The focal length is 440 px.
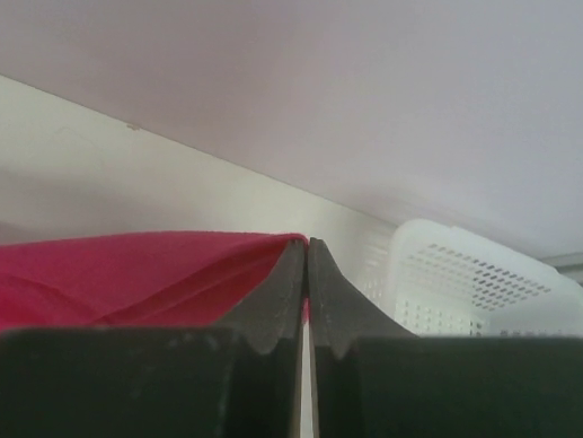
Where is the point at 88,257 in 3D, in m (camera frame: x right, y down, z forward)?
(-0.135, 0.026, 0.298)

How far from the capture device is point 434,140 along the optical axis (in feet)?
1.010

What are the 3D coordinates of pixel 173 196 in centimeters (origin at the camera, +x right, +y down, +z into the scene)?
(-10.2, -1.9, 38.2)

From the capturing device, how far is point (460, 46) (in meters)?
0.222

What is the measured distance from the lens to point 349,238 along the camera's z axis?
45.1 centimetres

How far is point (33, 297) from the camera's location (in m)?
0.299

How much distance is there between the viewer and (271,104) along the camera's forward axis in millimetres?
308

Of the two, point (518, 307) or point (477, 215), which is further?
point (518, 307)

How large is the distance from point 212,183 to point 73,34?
0.162m

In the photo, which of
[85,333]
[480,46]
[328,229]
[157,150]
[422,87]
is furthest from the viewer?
[328,229]

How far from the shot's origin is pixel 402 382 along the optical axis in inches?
1.25

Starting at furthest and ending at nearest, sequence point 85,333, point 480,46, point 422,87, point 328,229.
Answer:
point 328,229 → point 422,87 → point 480,46 → point 85,333

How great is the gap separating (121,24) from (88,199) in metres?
0.147

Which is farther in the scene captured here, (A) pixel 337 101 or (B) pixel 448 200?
(B) pixel 448 200

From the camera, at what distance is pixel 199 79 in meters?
0.299

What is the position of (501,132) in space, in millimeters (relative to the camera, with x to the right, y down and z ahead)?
(139, -57, 283)

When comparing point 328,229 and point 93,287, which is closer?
point 93,287

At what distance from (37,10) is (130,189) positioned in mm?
144

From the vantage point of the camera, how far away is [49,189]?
341mm

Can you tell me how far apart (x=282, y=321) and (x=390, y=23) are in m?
0.185

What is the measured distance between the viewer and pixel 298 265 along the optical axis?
0.122 meters

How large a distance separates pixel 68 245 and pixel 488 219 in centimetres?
35.8

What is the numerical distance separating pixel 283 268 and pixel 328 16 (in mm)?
157
